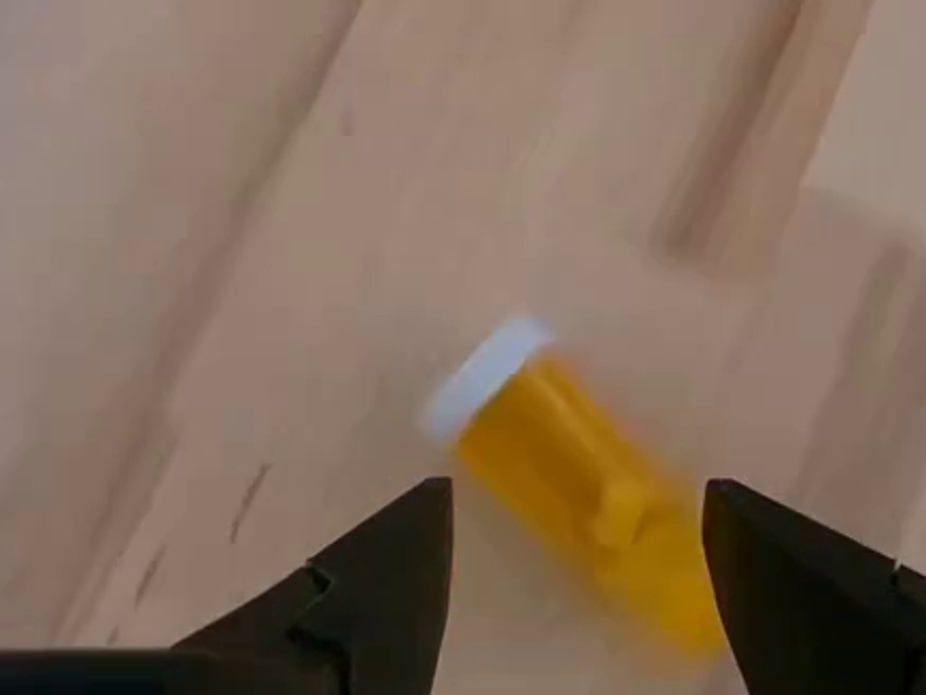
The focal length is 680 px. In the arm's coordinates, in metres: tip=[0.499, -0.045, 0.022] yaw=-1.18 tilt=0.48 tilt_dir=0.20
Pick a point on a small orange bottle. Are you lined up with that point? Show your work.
Small orange bottle: pixel (542, 447)
Where the gripper would land: (576, 500)
Error right in the picture ≈ -0.006 m
Error up in the picture ≈ 0.010 m
Picture right, in the arm's axes = (cos(yaw), sin(yaw)) = (cos(-1.18), sin(-1.18)) = (0.381, -0.925)
Picture up, in the arm's axes = (-sin(yaw), cos(yaw)) = (0.925, 0.381)
Move = error right × picture right + error up × picture up = -0.006 × (0.381, -0.925) + 0.010 × (0.925, 0.381) = (0.007, 0.009) m
New position = tip + move = (0.499, -0.045) + (0.007, 0.009) = (0.506, -0.036) m
Distance to move = √(0.007² + 0.009²) = 0.011 m
Lined up (within 0.02 m)? 0.011 < 0.02, so yes
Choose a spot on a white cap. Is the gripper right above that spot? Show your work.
White cap: pixel (519, 338)
Where the gripper would land: (576, 500)
Error right in the picture ≈ -0.009 m
Error up in the picture ≈ 0.031 m
Picture right, in the arm's axes = (cos(yaw), sin(yaw)) = (cos(-1.18), sin(-1.18)) = (0.381, -0.925)
Picture up, in the arm's axes = (-sin(yaw), cos(yaw)) = (0.925, 0.381)
Move = error right × picture right + error up × picture up = -0.009 × (0.381, -0.925) + 0.031 × (0.925, 0.381) = (0.025, 0.020) m
New position = tip + move = (0.499, -0.045) + (0.025, 0.020) = (0.524, -0.025) m
Distance to move = √(0.025² + 0.020²) = 0.032 m
Lined up (within 0.02 m)? 0.032 ≥ 0.02, so no
